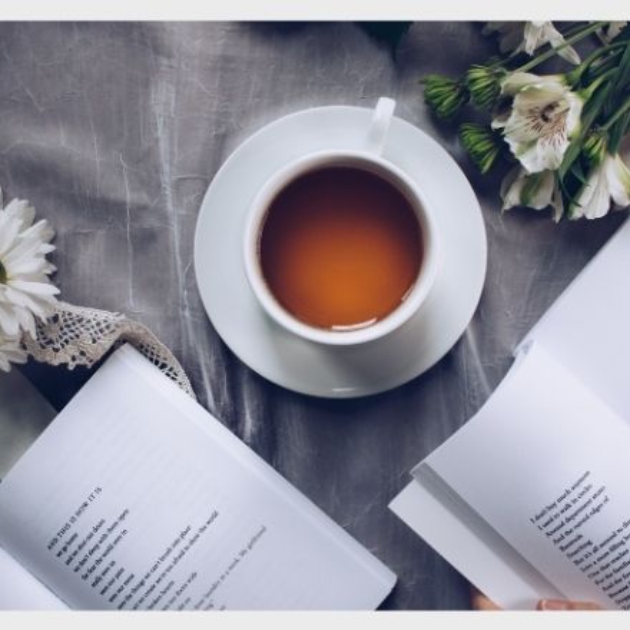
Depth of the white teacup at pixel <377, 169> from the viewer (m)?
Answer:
Maybe 0.429 m.
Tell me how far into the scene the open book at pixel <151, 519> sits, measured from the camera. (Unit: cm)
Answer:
The camera is 46.5 cm from the open book at pixel <151, 519>.
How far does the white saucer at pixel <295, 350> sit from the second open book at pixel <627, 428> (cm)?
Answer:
Just about 17.0 cm.
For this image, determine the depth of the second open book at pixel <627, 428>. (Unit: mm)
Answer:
459 mm.
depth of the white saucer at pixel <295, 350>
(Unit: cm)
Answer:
Roughly 45.6 cm from the viewpoint.
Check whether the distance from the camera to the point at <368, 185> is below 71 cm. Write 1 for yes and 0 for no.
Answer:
1
